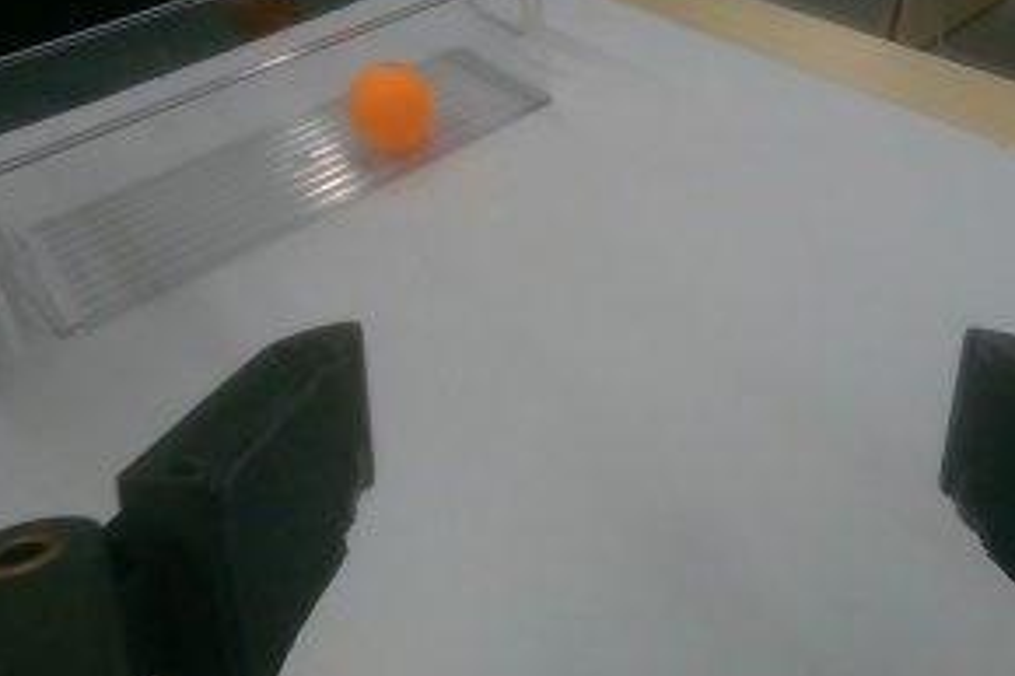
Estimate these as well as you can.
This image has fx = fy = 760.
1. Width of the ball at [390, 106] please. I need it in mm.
around 39 millimeters
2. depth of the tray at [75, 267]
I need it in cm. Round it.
around 33 centimeters
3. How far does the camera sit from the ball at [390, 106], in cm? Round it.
around 34 centimeters
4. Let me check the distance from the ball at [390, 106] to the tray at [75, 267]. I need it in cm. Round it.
around 15 centimeters
